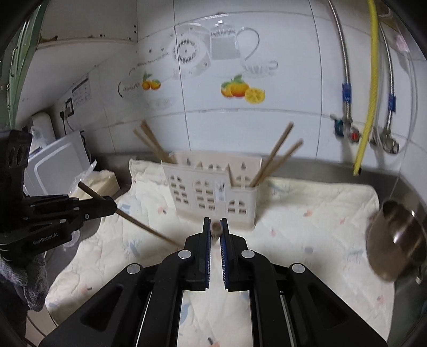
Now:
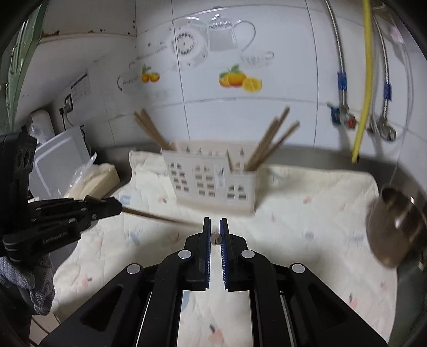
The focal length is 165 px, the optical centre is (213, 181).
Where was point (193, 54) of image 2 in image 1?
[195, 62]
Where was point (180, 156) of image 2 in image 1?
[180, 170]
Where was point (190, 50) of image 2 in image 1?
[192, 58]
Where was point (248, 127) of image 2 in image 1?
[250, 138]
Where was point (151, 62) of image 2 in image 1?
[152, 68]
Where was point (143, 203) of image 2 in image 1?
[143, 213]
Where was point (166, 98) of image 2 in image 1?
[167, 107]
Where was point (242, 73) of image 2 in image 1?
[244, 83]
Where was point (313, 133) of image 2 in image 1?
[316, 146]
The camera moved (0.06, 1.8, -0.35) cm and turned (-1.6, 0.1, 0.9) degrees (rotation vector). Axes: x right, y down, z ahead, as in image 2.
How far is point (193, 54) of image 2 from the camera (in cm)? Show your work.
Same point in image 1: (195, 62)
Lens distortion: too large to triangulate
Depth ≈ 30.6 cm
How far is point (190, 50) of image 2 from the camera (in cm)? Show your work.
Same point in image 1: (192, 58)
Lens distortion: too large to triangulate
Depth ≈ 30.1 cm
